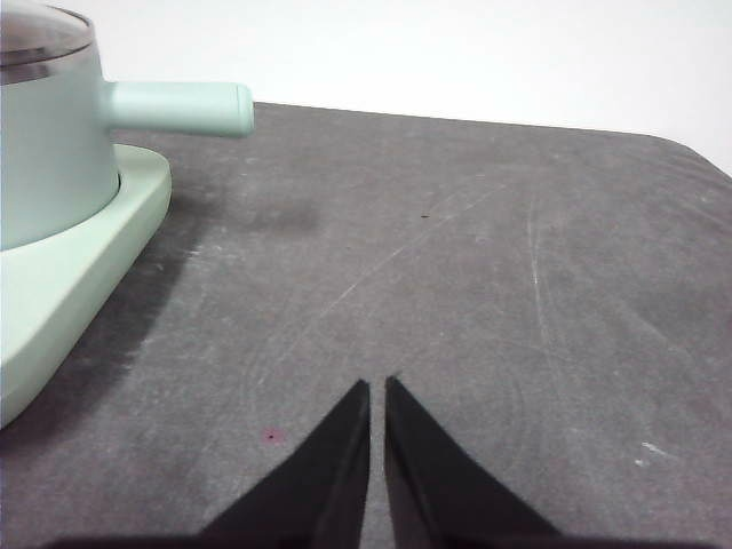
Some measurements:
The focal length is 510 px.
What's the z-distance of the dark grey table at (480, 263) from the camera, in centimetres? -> Estimated at 39.9 centimetres.
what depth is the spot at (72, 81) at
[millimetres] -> Looks like 262 millimetres.
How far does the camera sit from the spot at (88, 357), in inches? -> It's 11.0 inches away.
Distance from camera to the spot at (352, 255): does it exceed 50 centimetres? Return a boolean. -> False
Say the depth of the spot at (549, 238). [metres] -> 0.444 metres.
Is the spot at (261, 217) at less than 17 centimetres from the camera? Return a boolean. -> False
